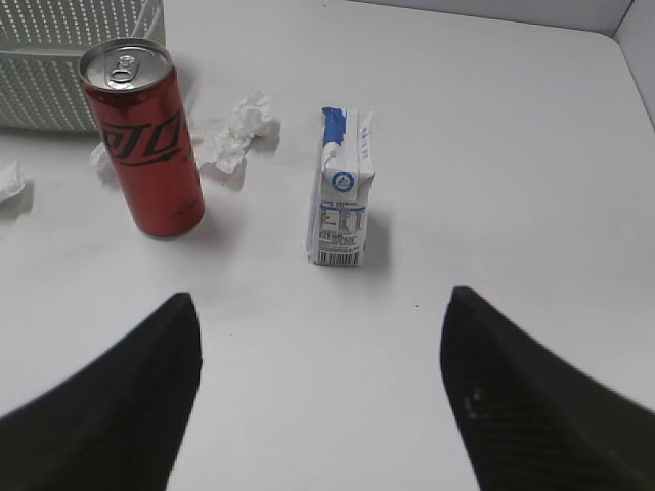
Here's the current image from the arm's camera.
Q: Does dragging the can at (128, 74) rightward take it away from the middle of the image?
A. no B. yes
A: A
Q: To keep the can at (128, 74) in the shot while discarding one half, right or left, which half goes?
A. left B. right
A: B
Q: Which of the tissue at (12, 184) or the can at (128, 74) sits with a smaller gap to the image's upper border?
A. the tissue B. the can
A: B
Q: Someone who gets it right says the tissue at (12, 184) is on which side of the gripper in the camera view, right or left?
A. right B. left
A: B
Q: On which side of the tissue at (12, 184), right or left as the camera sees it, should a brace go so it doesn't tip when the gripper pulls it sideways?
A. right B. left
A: A
